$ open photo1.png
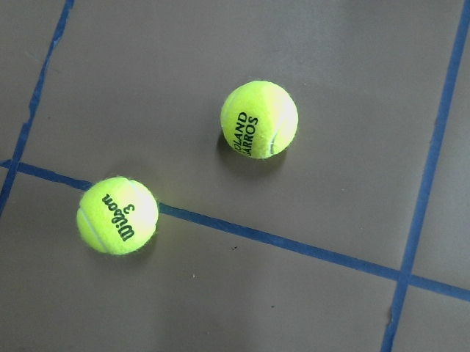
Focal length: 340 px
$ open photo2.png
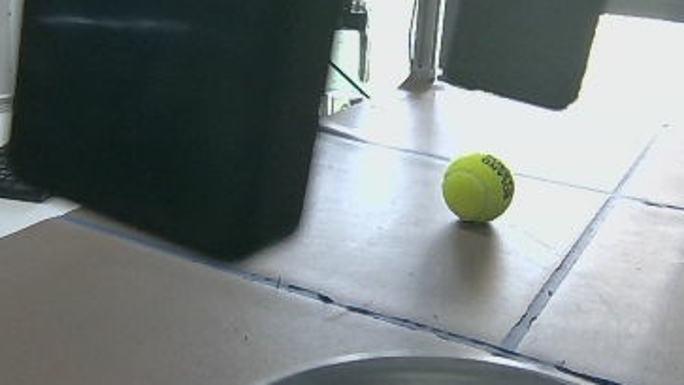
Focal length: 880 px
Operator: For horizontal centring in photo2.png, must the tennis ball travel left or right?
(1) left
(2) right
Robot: 1
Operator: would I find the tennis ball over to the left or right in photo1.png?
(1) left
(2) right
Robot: 1
